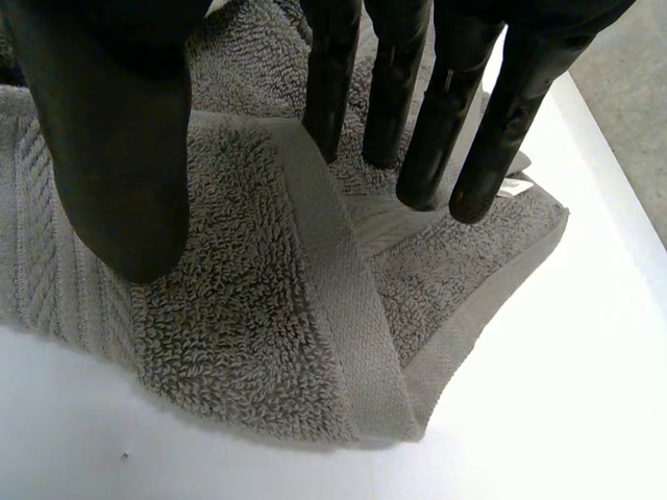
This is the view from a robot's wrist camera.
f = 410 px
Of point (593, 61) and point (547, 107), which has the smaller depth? Between point (593, 61) and point (547, 107), the one more in the foreground is point (547, 107).
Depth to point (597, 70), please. Seen from the camera, point (597, 70) lies at a depth of 66.4 cm.
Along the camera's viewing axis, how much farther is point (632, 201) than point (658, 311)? Point (632, 201) sits deeper in the scene than point (658, 311), by 13.9 cm.
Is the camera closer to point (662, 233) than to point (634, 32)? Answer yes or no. Yes
